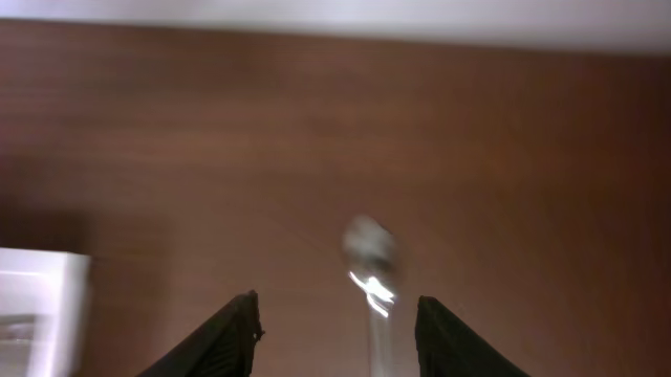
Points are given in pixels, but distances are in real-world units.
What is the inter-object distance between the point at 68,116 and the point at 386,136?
1.063 ft

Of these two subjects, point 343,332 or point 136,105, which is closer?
point 343,332

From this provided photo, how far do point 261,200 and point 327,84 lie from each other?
0.443 ft

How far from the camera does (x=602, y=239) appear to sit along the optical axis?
315mm

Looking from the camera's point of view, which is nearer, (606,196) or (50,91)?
(606,196)

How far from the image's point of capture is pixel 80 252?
319 millimetres

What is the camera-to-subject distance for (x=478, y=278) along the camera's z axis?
31.0cm

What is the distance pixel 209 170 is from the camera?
33.2cm

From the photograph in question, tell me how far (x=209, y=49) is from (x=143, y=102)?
8.7 cm

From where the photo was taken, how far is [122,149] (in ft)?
1.107

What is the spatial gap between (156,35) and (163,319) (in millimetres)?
290

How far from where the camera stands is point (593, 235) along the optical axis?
316mm

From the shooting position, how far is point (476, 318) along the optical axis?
30.3cm

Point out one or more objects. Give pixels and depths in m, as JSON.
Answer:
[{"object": "blurred spoon handle", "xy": [380, 313], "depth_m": 0.305}]

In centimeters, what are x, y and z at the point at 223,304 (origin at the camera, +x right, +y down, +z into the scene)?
(-9.9, 10.7, 30.9)

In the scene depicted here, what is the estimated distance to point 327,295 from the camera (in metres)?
0.309

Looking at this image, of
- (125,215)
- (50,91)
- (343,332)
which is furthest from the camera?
(50,91)

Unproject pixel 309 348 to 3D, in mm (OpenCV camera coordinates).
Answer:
(-20, 143, 301)
